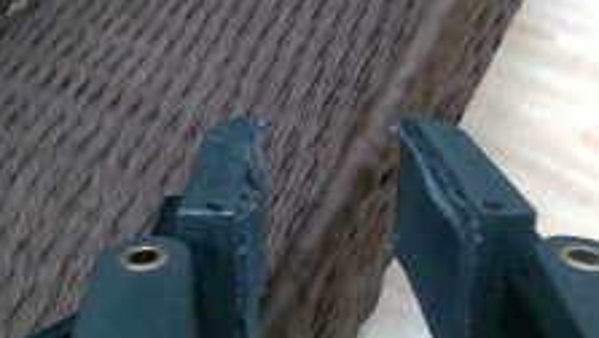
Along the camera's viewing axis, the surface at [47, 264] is 23 cm out.
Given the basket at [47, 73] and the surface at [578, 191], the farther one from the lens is the basket at [47, 73].
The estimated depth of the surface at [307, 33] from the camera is 29 cm.
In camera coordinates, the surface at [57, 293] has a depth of 23 cm.
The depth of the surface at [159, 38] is 30 cm.
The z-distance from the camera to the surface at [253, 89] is 27 cm.
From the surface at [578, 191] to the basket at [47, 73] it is 26 cm.
